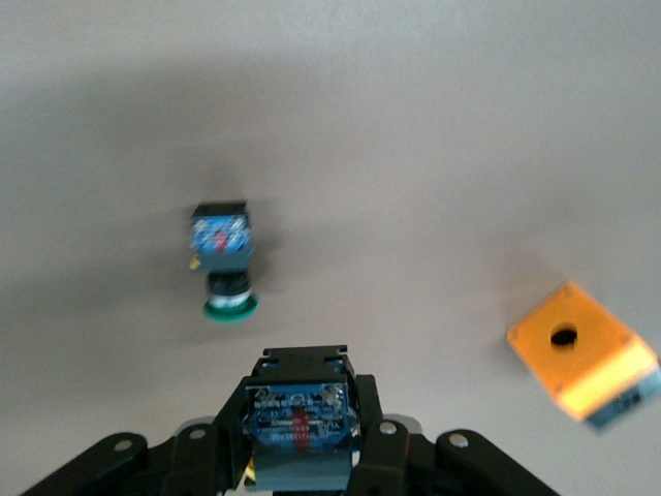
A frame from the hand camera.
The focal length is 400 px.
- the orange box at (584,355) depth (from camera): 11.6 in
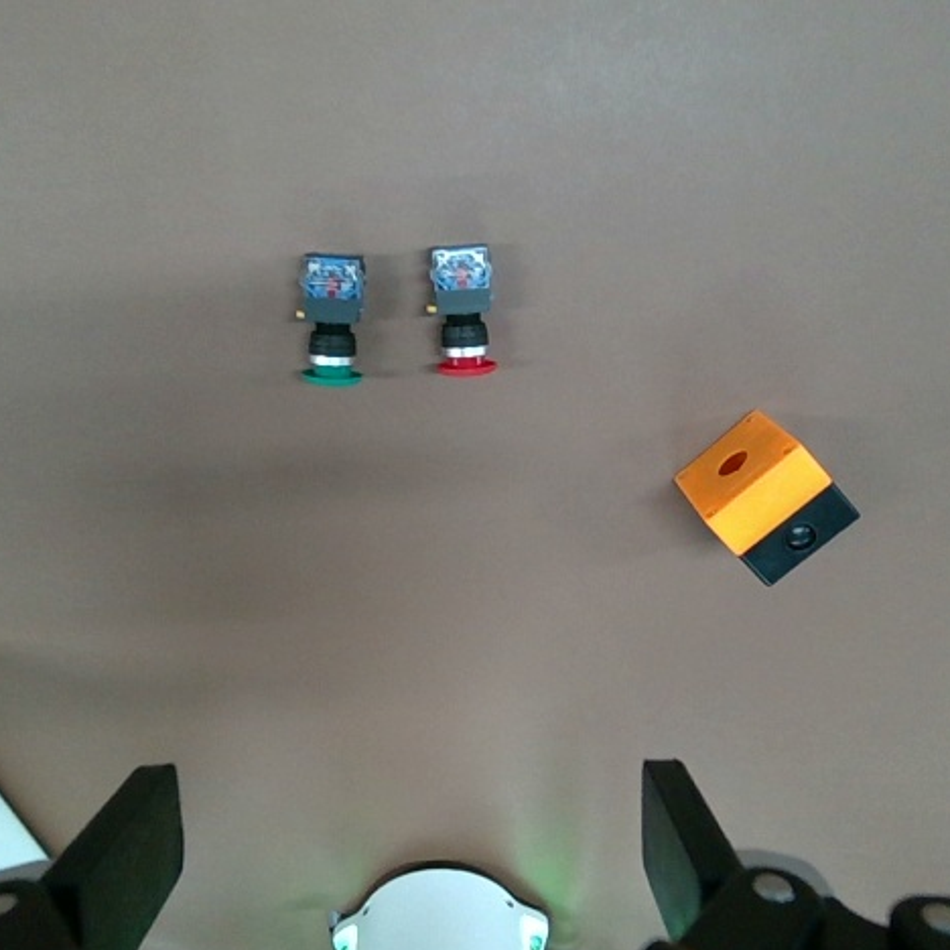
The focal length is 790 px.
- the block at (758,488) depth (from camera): 18.3 in
